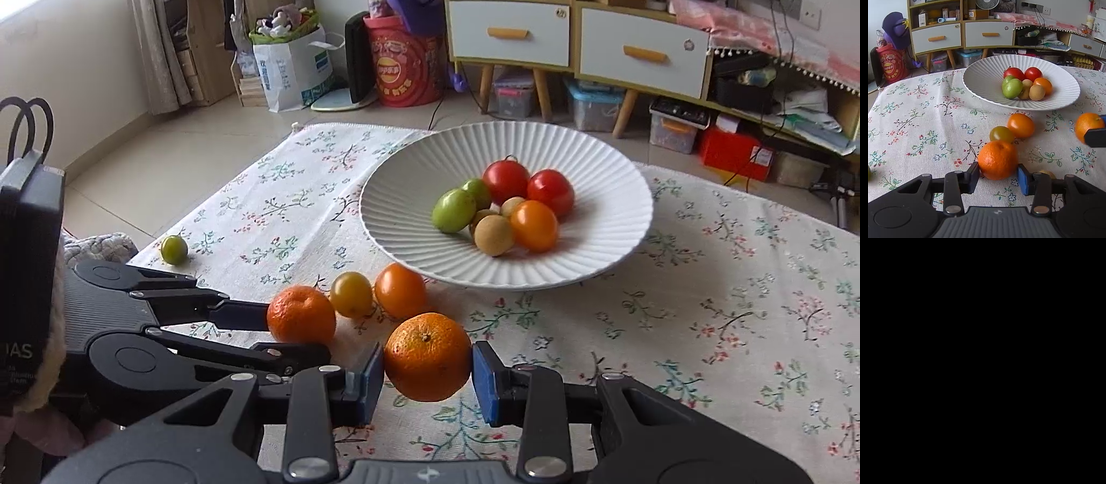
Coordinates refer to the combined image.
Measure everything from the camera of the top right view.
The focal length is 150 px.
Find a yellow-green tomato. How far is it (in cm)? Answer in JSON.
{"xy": [1001, 134], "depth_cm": 17.8}
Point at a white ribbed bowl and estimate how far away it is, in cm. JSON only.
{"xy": [982, 75], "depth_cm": 27.4}
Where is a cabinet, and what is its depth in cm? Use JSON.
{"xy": [962, 34], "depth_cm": 88.8}
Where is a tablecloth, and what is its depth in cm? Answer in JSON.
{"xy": [922, 119], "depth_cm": 22.3}
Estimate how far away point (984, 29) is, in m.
0.891
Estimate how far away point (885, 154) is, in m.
0.172
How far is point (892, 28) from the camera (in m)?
0.688
